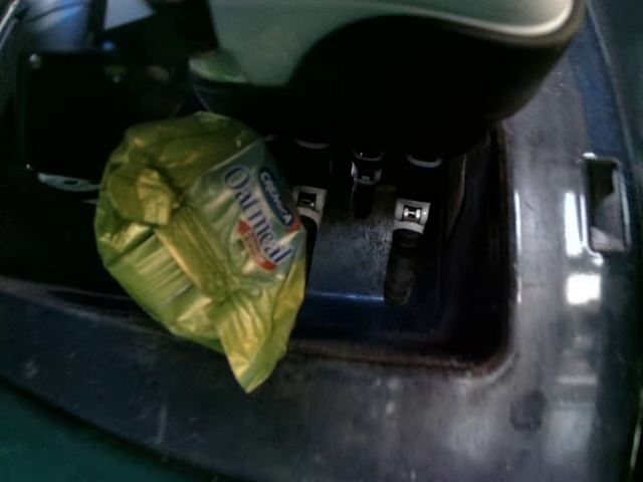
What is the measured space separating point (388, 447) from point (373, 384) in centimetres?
1.5

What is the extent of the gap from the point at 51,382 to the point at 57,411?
11mm

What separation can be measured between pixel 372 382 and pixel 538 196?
0.055 meters

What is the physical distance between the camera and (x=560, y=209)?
0.073 m

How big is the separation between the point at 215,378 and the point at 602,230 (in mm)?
98

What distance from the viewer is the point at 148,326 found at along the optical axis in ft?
0.301

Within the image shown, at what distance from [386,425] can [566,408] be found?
0.128 ft

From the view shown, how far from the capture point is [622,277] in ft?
0.214

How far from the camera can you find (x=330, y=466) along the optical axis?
0.232ft

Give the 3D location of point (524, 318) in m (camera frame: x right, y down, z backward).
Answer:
(0.040, 0.021, -0.069)

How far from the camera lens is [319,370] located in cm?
7.7

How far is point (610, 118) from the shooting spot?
0.074 meters

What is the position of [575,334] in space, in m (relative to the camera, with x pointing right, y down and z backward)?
(0.050, 0.025, -0.065)

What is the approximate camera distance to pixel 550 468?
5.8 centimetres

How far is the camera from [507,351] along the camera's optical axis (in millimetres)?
68

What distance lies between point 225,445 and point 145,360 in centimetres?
3.3

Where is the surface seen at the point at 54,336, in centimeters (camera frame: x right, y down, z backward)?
(-9.7, 4.1, -9.9)

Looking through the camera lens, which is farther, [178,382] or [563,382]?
[178,382]

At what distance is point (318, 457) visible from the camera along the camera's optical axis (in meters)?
0.072
